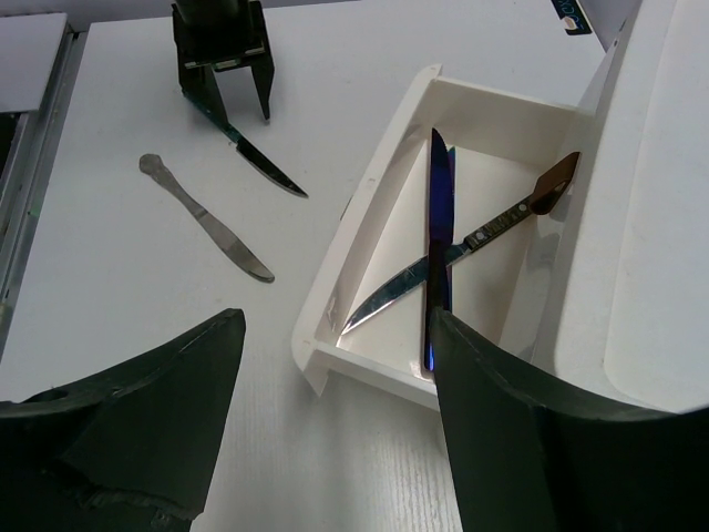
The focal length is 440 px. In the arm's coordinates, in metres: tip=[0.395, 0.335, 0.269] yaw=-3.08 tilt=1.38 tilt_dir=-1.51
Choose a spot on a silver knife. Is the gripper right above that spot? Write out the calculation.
Silver knife: at (388, 294)
Going straight down, the gripper lands at: (345, 429)
Gap right in the image ≈ 0.031 m
Gap up in the image ≈ 0.083 m
Image right, in the arm's axes = (cos(yaw), sin(yaw)) = (cos(-3.08), sin(-3.08)) = (-0.998, -0.062)
Image up, in the arm's axes = (-sin(yaw), cos(yaw)) = (0.062, -0.998)
Move = gap right * image right + gap up * image up = 0.031 * (-0.998, -0.062) + 0.083 * (0.062, -0.998) = (-0.026, -0.085) m
New position = tip + move = (0.395, 0.335) + (-0.026, -0.085) = (0.369, 0.250) m
Length of the move = sqrt((-0.026)^2 + (-0.085)^2) = 0.089 m
Lined up (within 0.02 m)? 0.089 >= 0.02, so no
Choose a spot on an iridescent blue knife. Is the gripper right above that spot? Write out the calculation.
Iridescent blue knife: at (440, 221)
Going straight down, the gripper lands at: (345, 429)
Gap right in the image ≈ 0.074 m
Gap up in the image ≈ 0.145 m
Image right, in the arm's axes = (cos(yaw), sin(yaw)) = (cos(-3.08), sin(-3.08)) = (-0.998, -0.062)
Image up, in the arm's axes = (-sin(yaw), cos(yaw)) = (0.062, -0.998)
Move = gap right * image right + gap up * image up = 0.074 * (-0.998, -0.062) + 0.145 * (0.062, -0.998) = (-0.065, -0.149) m
New position = tip + move = (0.395, 0.335) + (-0.065, -0.149) = (0.330, 0.186) m
Length of the move = sqrt((-0.065)^2 + (-0.149)^2) = 0.163 m
Lined up (within 0.02 m)? 0.163 >= 0.02, so no
